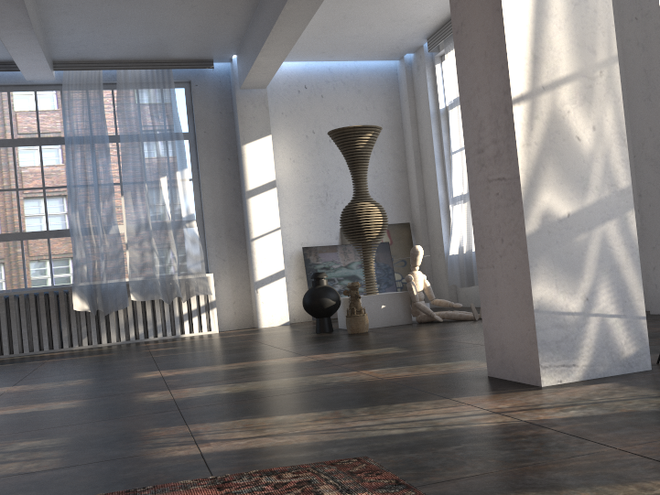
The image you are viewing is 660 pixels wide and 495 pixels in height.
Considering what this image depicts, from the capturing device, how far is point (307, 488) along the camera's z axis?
7.30ft

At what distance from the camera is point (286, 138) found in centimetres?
1254

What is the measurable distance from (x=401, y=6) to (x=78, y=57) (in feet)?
14.7

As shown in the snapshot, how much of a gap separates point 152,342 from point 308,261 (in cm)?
265

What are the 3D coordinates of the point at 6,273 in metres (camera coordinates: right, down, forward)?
(-4.40, 0.35, 11.45)

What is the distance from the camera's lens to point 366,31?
1125cm

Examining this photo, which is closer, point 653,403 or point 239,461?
point 239,461

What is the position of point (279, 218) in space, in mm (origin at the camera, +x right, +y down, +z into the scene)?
(-759, -445, 12430)

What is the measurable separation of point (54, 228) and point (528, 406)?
31.9 ft

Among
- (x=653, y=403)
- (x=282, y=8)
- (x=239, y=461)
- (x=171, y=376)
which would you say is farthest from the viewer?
(x=282, y=8)

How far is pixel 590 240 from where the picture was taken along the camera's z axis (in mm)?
3687

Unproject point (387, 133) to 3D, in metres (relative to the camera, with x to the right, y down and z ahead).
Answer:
(0.92, -1.83, 12.93)

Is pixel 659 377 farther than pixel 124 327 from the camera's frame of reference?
No

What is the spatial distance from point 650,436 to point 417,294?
21.8 ft

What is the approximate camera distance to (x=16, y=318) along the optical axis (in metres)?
11.1

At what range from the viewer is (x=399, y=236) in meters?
12.8

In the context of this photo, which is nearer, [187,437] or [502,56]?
[187,437]

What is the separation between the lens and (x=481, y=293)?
4123mm

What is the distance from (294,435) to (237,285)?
362 inches

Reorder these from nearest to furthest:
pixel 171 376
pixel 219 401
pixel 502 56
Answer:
pixel 502 56
pixel 219 401
pixel 171 376

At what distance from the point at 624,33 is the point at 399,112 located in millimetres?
6226

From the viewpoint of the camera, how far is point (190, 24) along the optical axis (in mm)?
10385

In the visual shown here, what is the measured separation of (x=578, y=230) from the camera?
3675 mm
